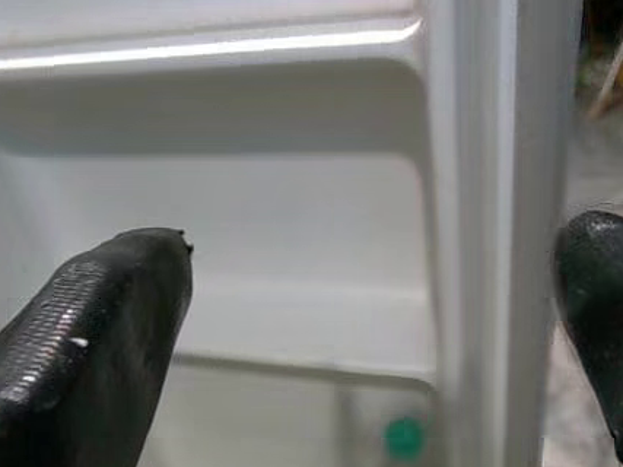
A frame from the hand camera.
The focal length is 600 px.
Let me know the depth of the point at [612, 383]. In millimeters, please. About 83 mm
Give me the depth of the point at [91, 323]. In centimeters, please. About 6.9 cm
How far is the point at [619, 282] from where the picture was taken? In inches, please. About 3.2 in
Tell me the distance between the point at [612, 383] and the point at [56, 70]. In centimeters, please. About 35.9 cm
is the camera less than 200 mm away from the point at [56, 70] No
